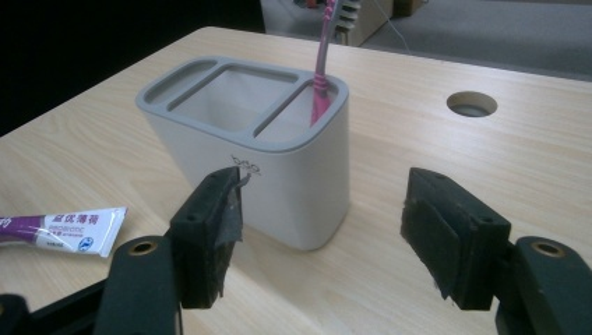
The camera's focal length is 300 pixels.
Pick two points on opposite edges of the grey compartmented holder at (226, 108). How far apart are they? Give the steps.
Real span ≈ 13.9 cm
Edges: (159, 136), (348, 167)
Apparent span = √((348 − 159)² + (167 − 136)²) = 192 px
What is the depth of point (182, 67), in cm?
24.4
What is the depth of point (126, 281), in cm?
5.5
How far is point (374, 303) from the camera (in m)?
0.203
